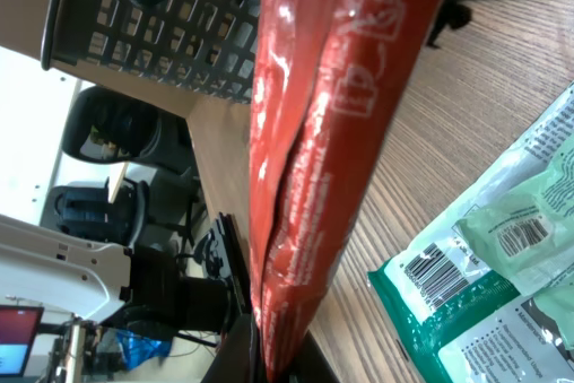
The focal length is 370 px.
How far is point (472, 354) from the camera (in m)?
0.213
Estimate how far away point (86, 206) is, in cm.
235.4
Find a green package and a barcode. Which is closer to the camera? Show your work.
Green package: pixel (567, 208), depth: about 17.5 cm
Barcode: pixel (432, 271), depth: about 24.7 cm
Comparison: 17.5 < 24.7
Closer: green package
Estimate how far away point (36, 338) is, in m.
1.453
